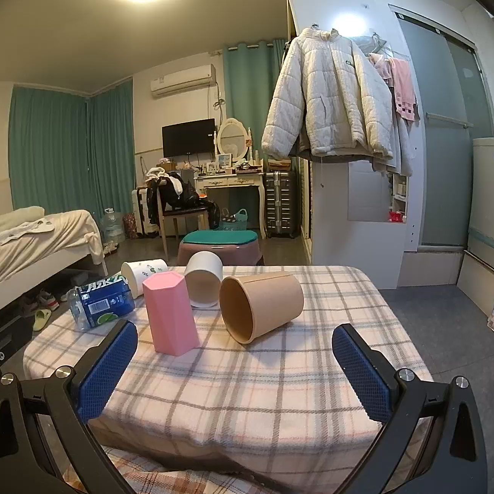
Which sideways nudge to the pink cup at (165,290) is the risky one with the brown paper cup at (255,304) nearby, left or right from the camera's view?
right
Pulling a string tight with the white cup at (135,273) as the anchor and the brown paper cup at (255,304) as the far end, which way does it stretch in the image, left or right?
right
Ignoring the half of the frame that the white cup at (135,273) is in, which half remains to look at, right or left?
right
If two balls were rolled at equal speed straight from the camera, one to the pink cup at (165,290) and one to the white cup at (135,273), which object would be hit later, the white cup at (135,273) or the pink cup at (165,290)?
the white cup
